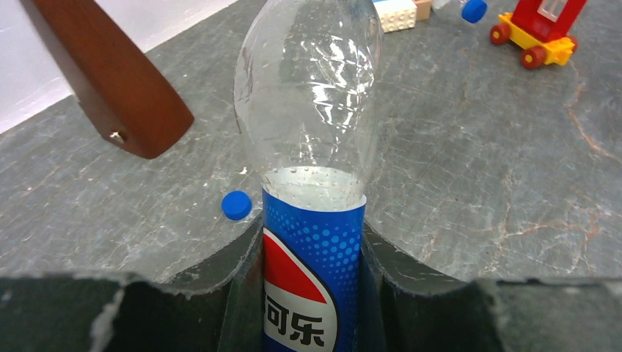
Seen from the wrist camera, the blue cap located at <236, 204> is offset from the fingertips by 8.0 centimetres left.
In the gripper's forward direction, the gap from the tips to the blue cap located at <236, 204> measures 10.7 centimetres.
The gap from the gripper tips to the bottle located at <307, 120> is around 7.3 centimetres.
